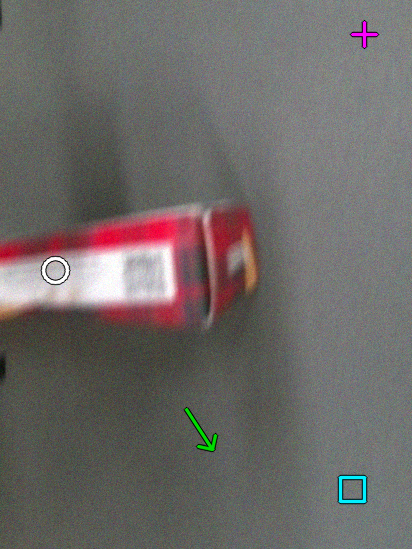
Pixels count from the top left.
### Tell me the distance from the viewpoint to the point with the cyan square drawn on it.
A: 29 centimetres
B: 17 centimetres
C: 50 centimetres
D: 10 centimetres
A

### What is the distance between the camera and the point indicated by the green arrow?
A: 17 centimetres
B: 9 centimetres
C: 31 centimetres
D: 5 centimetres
C

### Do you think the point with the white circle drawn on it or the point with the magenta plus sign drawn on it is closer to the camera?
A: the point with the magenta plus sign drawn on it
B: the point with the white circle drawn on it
B

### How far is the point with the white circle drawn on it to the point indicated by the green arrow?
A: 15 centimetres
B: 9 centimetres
A

